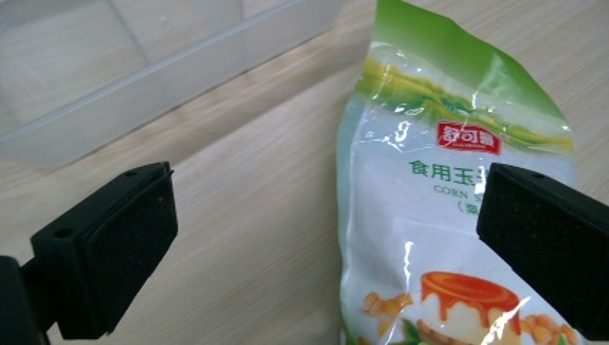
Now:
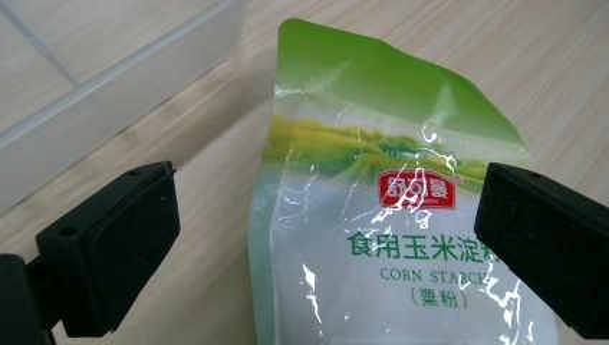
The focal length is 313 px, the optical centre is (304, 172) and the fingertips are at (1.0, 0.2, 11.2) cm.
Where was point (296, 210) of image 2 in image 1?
[372, 135]
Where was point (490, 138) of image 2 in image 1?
[536, 111]
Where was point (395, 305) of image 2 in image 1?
[445, 208]
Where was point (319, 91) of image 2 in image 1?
[404, 47]
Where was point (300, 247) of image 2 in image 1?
[373, 161]
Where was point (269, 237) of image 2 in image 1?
[350, 151]
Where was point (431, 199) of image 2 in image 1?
[480, 145]
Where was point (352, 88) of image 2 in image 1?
[426, 50]
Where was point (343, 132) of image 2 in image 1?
[415, 81]
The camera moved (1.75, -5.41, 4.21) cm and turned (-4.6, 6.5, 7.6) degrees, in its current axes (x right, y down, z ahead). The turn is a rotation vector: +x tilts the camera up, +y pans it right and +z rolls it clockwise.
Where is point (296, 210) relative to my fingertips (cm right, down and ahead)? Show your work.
Same point in image 1: (372, 135)
Lens distortion: small
Corrected for the turn = (372, 135) rotated by (4.6, -6.5, -7.6) degrees = (329, 104)
Shift in y = 104 − 210 = -106 px
Pixels from centre = 104 − 172 = -68 px
Depth = (focal length × move down − pixels from centre × move ahead) ÷ shift = (313 × (-5.41) − (-68) × 4.21) ÷ (-106) = (-1693.33 − (-286.28)) ÷ (-106) = -1407.05 ÷ (-106) = 13.3 cm
Right of the camera = (x − centre x) × depth ÷ focal length = (296 − 304) × 13.3 ÷ 313 = -0.3 cm
Down from the camera = (y − centre y) × depth ÷ focal length = (210 − 172) × 13.3 ÷ 313 = 1.6 cm
From the fingertips = (right, down, depth) − fingertips = (-0.3, 1.6, 13.3) − (1.0, 0.2, 11.2) = (-1.3, 1.4, 2.1) cm
If I closed now, would that point be between the fingertips? no
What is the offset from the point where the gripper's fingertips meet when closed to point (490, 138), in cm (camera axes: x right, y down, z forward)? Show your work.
Same point in image 1: (536, 111)
Lens distortion: small
Corrected for the turn = (536, 111) rotated by (4.6, -6.5, -7.6) degrees = (479, 63)
Shift in y = 63 − 138 = -75 px
Pixels from centre = 63 − 172 = -109 px
Depth = (focal length × move down − pixels from centre × move ahead) ÷ shift = (313 × (-5.41) − (-109) × 4.21) ÷ (-75) = (-1693.33 − (-458.89)) ÷ (-75) = -1234.44 ÷ (-75) = 16.5 cm
Right of the camera = (x − centre x) × depth ÷ focal length = (490 − 304) × 16.5 ÷ 313 = 9.8 cm
Down from the camera = (y − centre y) × depth ÷ focal length = (138 − 172) × 16.5 ÷ 313 = -1.8 cm
From the fingertips = (right, down, depth) − fingertips = (9.8, -1.8, 16.5) − (1.0, 0.2, 11.2) = (8.8, -2.0, 5.3) cm
If I closed now, would that point be between the fingertips? no
